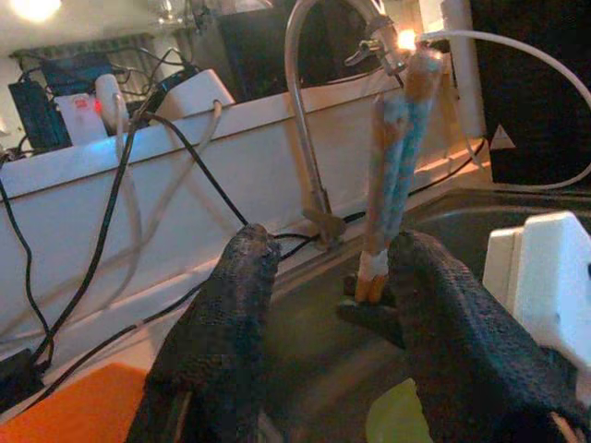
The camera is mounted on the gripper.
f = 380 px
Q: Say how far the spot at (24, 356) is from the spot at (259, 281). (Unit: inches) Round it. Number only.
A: 18
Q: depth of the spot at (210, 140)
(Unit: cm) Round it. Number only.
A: 50
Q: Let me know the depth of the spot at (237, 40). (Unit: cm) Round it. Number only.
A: 58
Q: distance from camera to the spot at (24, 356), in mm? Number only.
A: 408
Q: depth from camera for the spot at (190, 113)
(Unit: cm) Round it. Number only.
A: 44
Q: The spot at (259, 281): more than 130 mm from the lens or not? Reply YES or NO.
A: NO
